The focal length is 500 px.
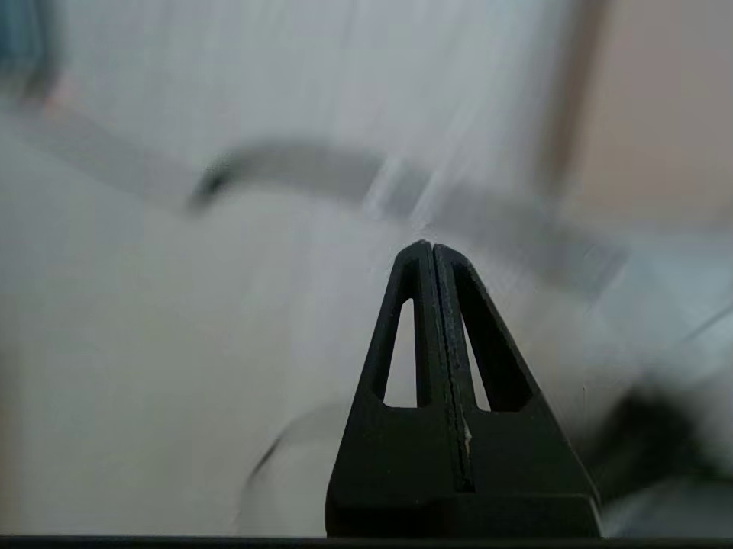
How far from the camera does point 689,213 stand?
18.14 inches

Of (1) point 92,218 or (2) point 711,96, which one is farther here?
(1) point 92,218

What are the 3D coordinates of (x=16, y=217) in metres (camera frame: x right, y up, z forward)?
(-0.481, 0.078, 0.702)

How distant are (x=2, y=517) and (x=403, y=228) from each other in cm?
80.8

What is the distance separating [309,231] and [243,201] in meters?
0.10

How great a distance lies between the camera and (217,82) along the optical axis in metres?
0.62

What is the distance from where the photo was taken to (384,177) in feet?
2.07

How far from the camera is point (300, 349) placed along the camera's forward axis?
2.346ft

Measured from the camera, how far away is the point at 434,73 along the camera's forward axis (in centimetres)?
59.0

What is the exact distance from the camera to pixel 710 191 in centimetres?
44.9

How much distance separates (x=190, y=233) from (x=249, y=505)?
44.6 centimetres

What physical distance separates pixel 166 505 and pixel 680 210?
2.761 ft

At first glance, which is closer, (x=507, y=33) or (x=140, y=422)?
(x=507, y=33)

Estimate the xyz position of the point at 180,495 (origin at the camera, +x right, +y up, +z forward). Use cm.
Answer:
(-29.9, -35.7, 80.6)

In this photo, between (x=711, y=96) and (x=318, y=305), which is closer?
(x=711, y=96)

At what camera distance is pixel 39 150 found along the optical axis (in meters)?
0.67

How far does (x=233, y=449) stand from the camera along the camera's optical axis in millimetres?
773

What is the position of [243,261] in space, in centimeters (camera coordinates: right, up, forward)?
(-16.6, 1.7, 68.6)

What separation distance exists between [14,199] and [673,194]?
0.81m

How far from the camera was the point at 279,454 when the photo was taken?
30.20 inches

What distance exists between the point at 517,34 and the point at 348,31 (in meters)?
0.20
